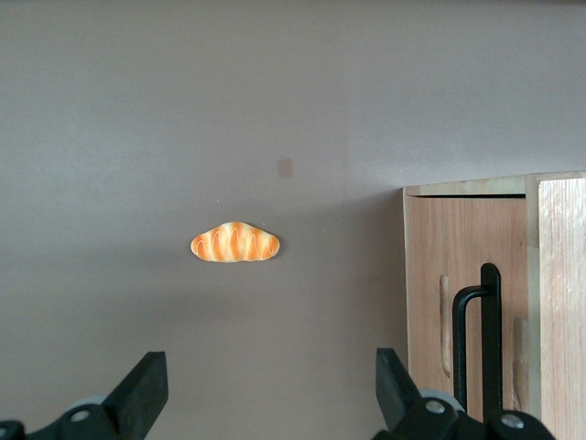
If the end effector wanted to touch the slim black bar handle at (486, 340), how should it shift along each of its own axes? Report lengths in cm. right 18.6 / down 7.7 / forward 14.5
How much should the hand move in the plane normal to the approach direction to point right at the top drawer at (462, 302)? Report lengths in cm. right 15.7 / down 3.8
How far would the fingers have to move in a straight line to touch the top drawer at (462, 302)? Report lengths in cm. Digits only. 21.2
